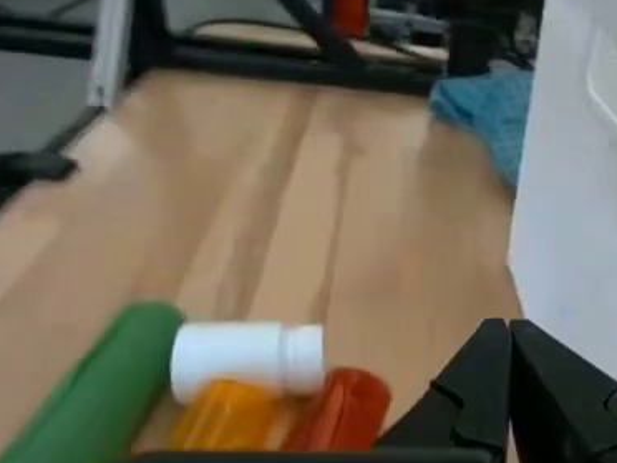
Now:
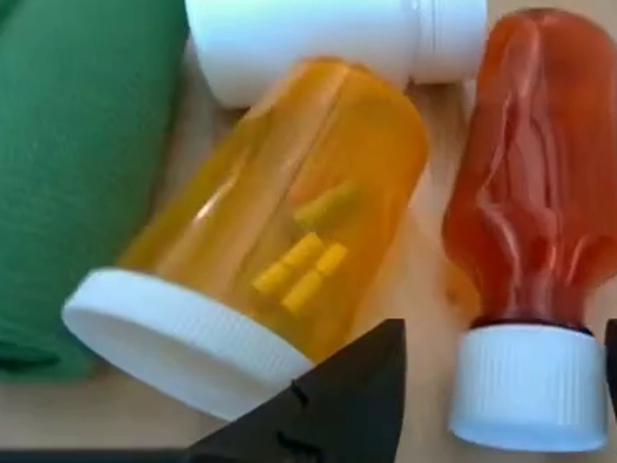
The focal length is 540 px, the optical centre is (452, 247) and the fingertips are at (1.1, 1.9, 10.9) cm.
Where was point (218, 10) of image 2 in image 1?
[184, 359]
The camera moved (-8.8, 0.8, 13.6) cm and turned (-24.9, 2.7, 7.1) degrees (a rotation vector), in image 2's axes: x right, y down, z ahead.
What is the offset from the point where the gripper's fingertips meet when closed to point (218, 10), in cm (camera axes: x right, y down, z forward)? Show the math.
In image 1: (184, 359)
Lens distortion: small
With the camera's turn undone = (184, 359) rotated by (24.9, -2.7, -7.1) degrees = (155, 156)
Parallax in y = 156 - 10 = 146 px
Pixels from centre = 156 - 247 = -91 px
Depth = (focal length * move down - pixels from centre * move ahead) / parallax = (540 * 0.8 - (-91) * 13.6) / 146 = (432 - (-1237.6)) / 146 = 1669.6 / 146 = 11.4 cm
Right of the camera = (x - centre x) * depth / focal length = (218 - 452) * 11.4 / 540 = -4.9 cm
Down from the camera = (y - centre y) * depth / focal length = (10 - 247) * 11.4 / 540 = -5.0 cm
Offset = (right, down, depth) - fingertips = (-4.9, -5.0, 11.4) - (1.1, 1.9, 10.9) = (-6.0, -6.9, 0.5) cm
Between the fingers? no
